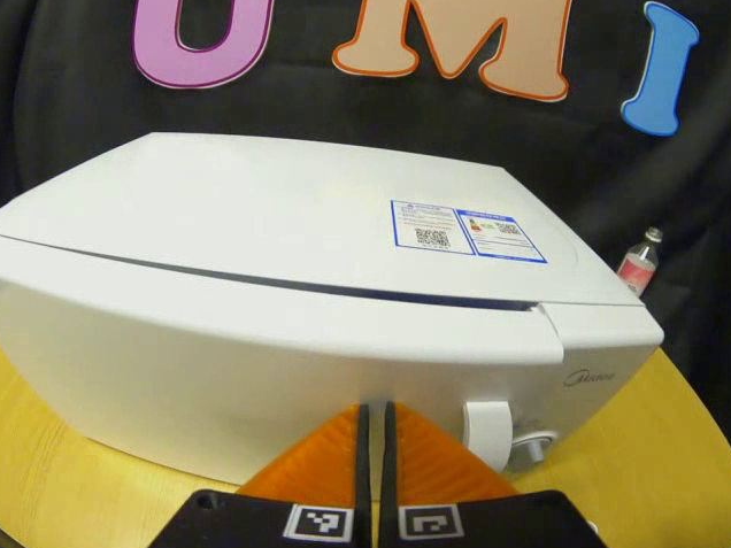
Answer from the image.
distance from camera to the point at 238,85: 45.7 centimeters
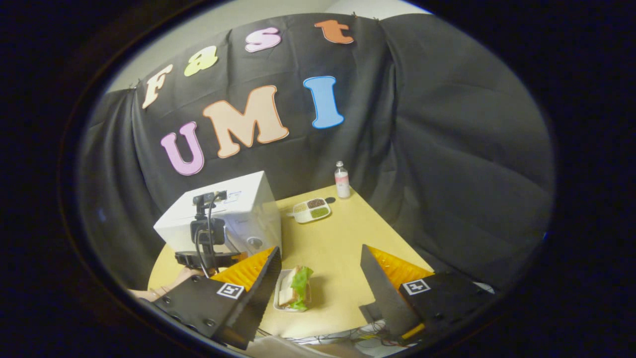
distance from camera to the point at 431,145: 59.9 centimeters
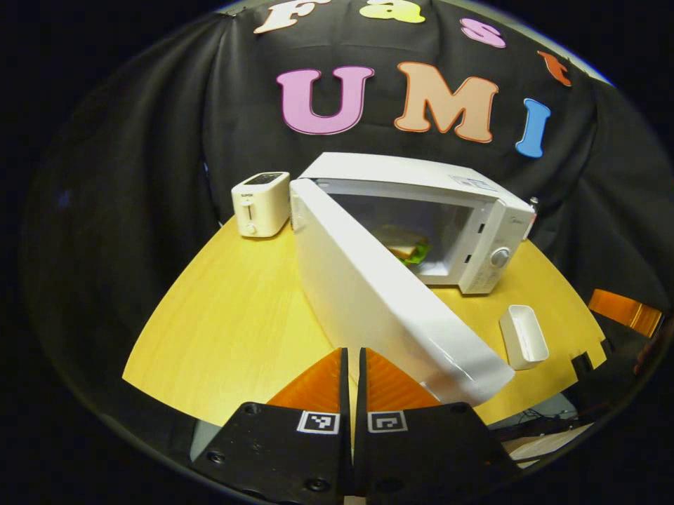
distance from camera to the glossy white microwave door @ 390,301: 14.1 centimeters
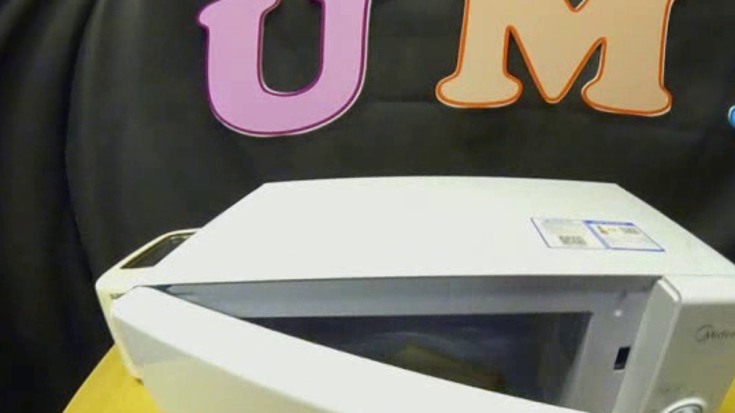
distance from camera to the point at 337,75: 62.8 centimeters
